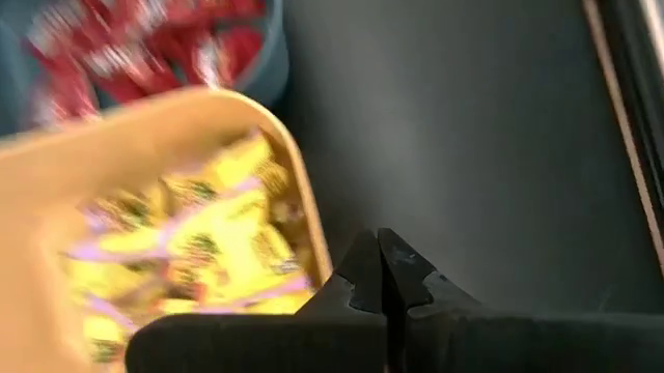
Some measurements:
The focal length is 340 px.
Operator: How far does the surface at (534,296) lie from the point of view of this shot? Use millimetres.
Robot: Roughly 274 millimetres
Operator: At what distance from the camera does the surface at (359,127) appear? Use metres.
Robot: Roughly 0.283 metres
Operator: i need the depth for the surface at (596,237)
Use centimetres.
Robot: Roughly 27.2 centimetres
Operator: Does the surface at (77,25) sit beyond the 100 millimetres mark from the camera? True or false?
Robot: True
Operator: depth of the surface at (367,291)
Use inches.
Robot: Roughly 2.6 inches
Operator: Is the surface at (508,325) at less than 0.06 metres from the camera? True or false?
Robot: True
